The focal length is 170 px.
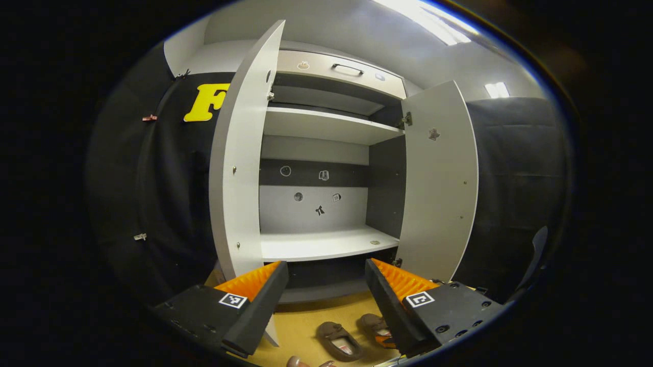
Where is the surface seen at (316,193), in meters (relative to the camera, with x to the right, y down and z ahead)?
(-0.040, 0.037, 0.711)

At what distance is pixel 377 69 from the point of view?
48.8cm

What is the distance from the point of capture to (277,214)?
661 millimetres

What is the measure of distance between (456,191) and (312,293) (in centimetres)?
55.8

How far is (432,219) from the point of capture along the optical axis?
38.5cm

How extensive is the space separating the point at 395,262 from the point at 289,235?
41.1cm

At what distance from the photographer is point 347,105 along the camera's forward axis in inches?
25.79

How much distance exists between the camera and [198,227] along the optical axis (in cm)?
69.4

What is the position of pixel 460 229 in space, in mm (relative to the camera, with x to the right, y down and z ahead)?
(333, 121, 288)

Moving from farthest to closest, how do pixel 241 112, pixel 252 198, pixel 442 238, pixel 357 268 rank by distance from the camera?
pixel 357 268 → pixel 442 238 → pixel 252 198 → pixel 241 112

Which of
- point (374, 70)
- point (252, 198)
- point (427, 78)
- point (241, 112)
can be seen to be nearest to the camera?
point (241, 112)

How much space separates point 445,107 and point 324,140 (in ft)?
1.73

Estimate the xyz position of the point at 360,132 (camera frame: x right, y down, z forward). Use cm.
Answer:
(12.9, -22.8, 56.9)

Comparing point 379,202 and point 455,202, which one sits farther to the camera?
point 379,202

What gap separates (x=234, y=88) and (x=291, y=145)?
0.55m

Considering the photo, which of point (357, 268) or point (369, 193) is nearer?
point (357, 268)

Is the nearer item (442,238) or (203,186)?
(442,238)

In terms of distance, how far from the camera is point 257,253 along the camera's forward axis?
0.30 m

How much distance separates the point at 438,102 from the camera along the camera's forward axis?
1.121 ft

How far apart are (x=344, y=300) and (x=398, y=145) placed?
0.73 meters

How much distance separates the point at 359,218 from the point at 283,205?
0.37m

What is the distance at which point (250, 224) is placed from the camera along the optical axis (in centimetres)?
27.0

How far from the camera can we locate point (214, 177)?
12.8cm
